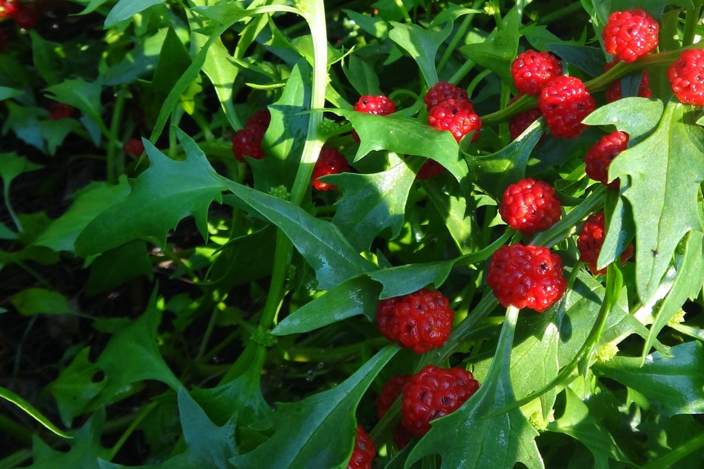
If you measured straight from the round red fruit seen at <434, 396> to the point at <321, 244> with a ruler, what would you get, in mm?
36
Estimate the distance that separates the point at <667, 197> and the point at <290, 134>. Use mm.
94
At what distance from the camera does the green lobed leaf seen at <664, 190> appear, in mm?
177
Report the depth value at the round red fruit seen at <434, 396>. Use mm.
191
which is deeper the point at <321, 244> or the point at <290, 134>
point at <290, 134>
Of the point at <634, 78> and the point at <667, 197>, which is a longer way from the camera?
point at <634, 78>
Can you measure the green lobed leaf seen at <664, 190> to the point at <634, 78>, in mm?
34
